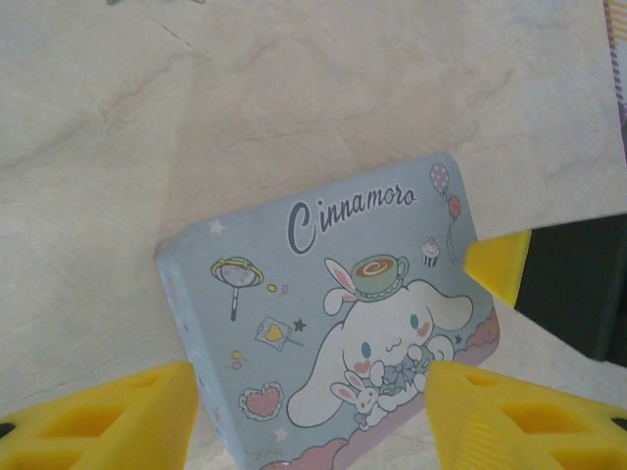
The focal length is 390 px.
Depth-wise, along the approach, the tin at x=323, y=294 lies in front of the fingers by 7.9 centimetres.
